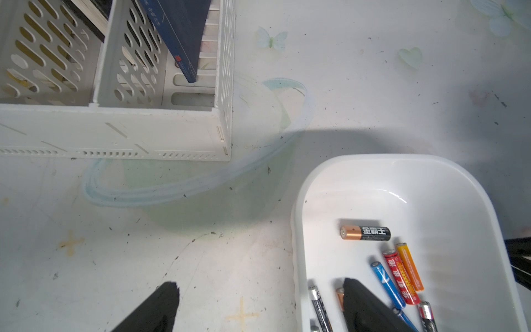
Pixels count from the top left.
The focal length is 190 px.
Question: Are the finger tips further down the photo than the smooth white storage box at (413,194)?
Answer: Yes

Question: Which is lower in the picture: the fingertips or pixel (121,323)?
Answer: Pixel (121,323)

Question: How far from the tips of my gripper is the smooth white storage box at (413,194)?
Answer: 20.9 centimeters

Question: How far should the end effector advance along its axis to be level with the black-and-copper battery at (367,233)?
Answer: 8.3 centimeters

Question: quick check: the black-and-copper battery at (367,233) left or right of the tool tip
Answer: Right

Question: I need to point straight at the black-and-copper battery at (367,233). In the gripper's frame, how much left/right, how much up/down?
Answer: 11.1 centimeters right and 4.6 centimeters down

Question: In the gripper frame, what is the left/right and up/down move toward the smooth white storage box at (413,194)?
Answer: 17.3 centimeters right and 2.2 centimeters down

